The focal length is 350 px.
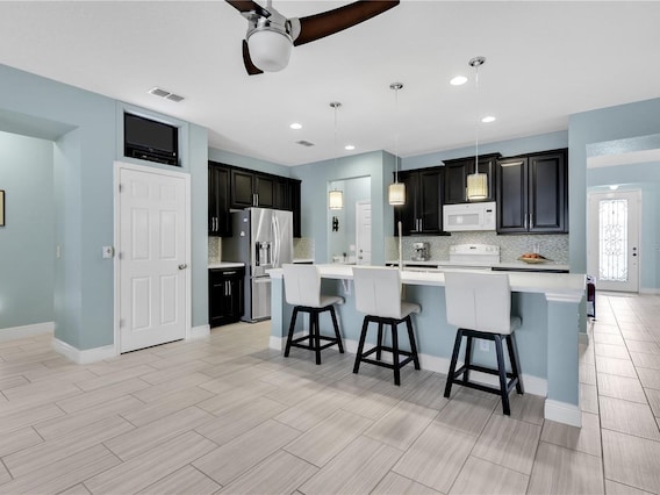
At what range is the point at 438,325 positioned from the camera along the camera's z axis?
3158mm

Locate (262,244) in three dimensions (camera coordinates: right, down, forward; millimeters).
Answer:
(-1060, -47, 5416)

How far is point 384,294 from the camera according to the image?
2858 millimetres

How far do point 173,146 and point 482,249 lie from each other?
464 cm

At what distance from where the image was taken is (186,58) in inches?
112

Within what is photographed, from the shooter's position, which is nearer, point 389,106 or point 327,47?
point 327,47

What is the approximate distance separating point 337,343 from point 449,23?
2914 mm

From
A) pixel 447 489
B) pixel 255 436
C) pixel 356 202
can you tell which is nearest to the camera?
pixel 447 489

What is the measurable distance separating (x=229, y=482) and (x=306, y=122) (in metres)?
3.82

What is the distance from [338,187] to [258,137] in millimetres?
2687

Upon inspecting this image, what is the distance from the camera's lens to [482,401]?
2.62 meters

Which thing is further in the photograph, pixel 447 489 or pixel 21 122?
pixel 21 122

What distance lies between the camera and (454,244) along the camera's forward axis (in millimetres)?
5829

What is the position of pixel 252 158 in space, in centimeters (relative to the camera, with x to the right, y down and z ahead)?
(-138, -159, 620)

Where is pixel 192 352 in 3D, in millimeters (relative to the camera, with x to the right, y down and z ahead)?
(-1517, 1157, 3820)

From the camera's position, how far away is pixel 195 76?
314 centimetres

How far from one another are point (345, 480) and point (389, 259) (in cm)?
437

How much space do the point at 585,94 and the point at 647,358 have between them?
2.75 metres

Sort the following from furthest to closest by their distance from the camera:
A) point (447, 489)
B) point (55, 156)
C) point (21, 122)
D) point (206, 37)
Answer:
point (55, 156)
point (21, 122)
point (206, 37)
point (447, 489)

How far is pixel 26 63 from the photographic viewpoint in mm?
2905

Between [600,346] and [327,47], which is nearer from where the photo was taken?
[327,47]

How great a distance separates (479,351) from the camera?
2939mm

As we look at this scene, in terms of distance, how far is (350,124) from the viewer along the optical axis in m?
4.49
